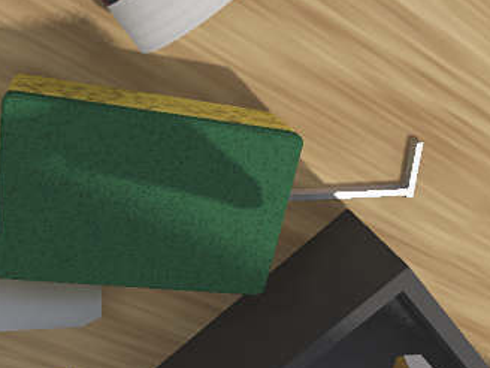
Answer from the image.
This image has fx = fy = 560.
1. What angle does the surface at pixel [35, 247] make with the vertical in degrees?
About 90 degrees.
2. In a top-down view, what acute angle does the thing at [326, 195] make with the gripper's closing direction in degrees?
About 3 degrees.
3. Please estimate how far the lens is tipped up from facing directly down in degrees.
About 26 degrees.
